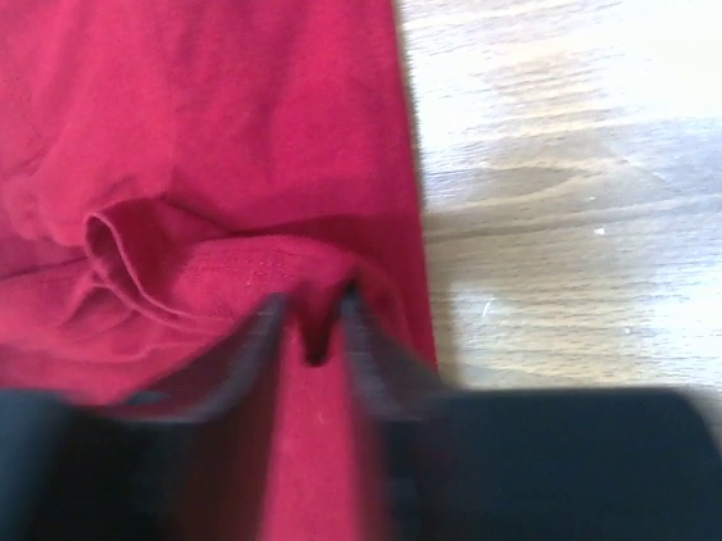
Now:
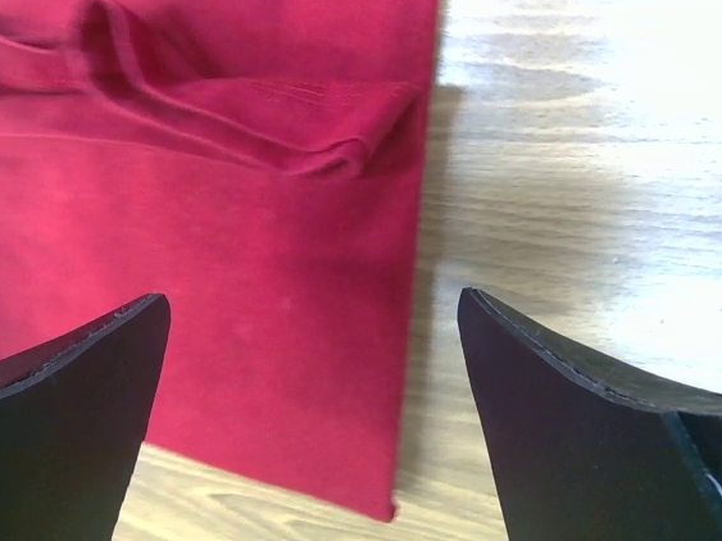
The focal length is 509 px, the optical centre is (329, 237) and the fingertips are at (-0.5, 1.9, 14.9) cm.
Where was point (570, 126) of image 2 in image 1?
[553, 214]
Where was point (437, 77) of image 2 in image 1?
[422, 188]
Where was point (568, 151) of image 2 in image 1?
[557, 237]
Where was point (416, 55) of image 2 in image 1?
[398, 173]
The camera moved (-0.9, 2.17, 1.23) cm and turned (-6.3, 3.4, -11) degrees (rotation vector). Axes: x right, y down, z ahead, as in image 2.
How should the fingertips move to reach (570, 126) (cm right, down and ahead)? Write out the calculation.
In image 1: (553, 214)
Lens distortion: small
Without the rotation = (553, 214) rotated by (6.3, -3.4, 11) degrees = (525, 199)
Shift in y = 199 - 126 = 73 px
Pixels from centre = 199 - 237 = -38 px
Depth = (focal length * move down - pixels from centre * move ahead) / shift = (509 * 2.17 - (-38) * 1.23) / 73 = (1104.53 - (-46.74)) / 73 = 1151.27 / 73 = 15.8 cm
Right of the camera = (x - centre x) * depth / focal length = (570 - 329) * 15.8 / 509 = 7.5 cm
Down from the camera = (y - centre y) * depth / focal length = (126 - 237) * 15.8 / 509 = -3.4 cm
From the fingertips = (right, down, depth) - fingertips = (7.5, -3.4, 15.8) - (-0.5, 1.9, 14.9) = (8.0, -5.3, 0.9) cm
Between the fingers? no
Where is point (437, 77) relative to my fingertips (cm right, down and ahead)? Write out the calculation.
In image 1: (422, 188)
Lens distortion: small
Without the rotation = (422, 188) rotated by (6.3, -3.4, 11) degrees = (405, 148)
Shift in y = 148 - 77 = 71 px
Pixels from centre = 148 - 237 = -89 px
Depth = (focal length * move down - pixels from centre * move ahead) / shift = (509 * 2.17 - (-89) * 1.23) / 71 = (1104.53 - (-109.47)) / 71 = 1214 / 71 = 17.1 cm
Right of the camera = (x - centre x) * depth / focal length = (437 - 329) * 17.1 / 509 = 3.6 cm
Down from the camera = (y - centre y) * depth / focal length = (77 - 237) * 17.1 / 509 = -5.4 cm
From the fingertips = (right, down, depth) - fingertips = (3.6, -5.4, 17.1) - (-0.5, 1.9, 14.9) = (4.1, -7.3, 2.2) cm
Between the fingers? no
